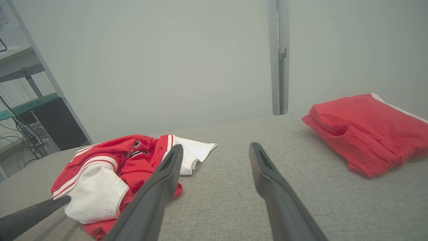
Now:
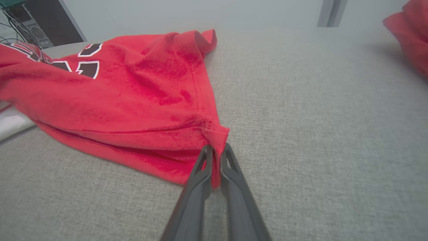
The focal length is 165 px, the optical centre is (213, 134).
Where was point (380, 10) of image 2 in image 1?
[313, 91]
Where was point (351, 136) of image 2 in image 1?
hidden
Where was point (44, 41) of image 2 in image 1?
[45, 138]
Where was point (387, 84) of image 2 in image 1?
[311, 161]
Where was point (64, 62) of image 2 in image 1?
hidden
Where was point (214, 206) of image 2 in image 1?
out of view
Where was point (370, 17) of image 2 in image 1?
[308, 97]
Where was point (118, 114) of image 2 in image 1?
hidden
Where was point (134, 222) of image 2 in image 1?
out of view
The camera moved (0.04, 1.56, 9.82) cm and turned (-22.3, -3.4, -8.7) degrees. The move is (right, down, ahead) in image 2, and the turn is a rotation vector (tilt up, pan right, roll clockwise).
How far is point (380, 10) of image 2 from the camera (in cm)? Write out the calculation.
Match in image 1: (313, 91)
Lens distortion: too large to triangulate
Depth ≈ 44.4 cm
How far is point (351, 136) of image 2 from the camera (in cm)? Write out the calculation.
Match in image 1: hidden, so can't triangulate
Depth ≈ 11.9 cm
